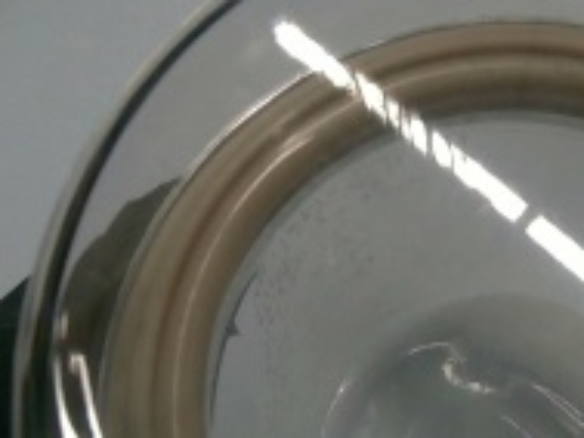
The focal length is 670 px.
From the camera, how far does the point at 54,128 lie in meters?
0.224

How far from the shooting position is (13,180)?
217mm

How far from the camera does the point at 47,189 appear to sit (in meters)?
0.212

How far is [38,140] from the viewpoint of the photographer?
22.2 centimetres

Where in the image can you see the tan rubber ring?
(245, 205)

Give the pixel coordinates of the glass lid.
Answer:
(554, 266)

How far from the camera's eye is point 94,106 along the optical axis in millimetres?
225

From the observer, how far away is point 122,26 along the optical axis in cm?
24.1
